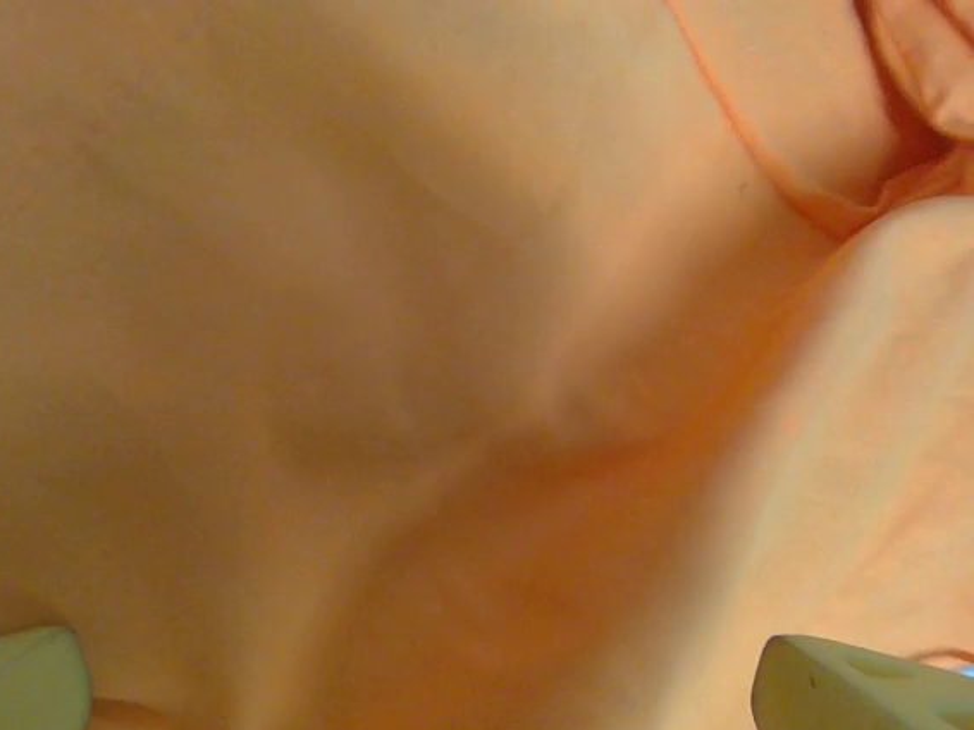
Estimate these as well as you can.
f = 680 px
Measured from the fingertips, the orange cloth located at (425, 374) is 2.2 inches away.
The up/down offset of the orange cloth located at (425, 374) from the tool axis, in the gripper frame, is 0.9 inches up.
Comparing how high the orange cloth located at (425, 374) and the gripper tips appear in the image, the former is higher.
